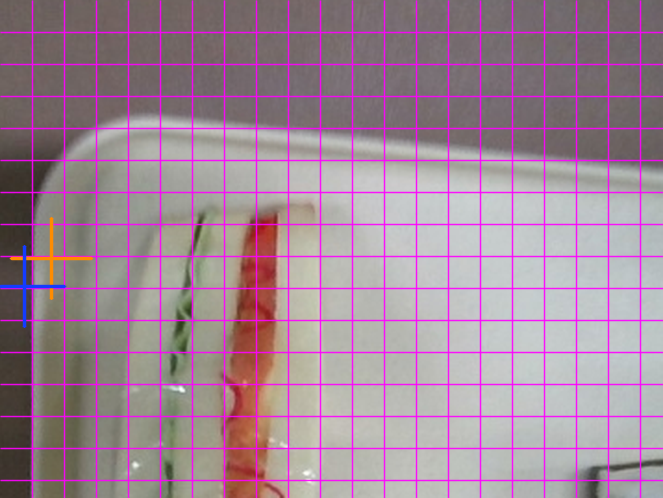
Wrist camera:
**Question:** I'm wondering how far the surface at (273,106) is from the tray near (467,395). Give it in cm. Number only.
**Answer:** 11.0

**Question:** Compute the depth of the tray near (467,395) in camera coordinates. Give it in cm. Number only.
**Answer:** 23.3

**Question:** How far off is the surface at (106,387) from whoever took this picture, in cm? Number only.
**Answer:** 21.8

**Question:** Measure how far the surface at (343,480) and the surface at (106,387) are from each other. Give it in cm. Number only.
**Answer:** 8.3

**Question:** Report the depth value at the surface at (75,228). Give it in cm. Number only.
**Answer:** 21.0

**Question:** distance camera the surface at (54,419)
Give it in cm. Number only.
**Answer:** 21.9

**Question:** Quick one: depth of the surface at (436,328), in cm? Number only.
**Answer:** 22.8

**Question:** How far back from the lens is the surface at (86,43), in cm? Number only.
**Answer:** 20.6

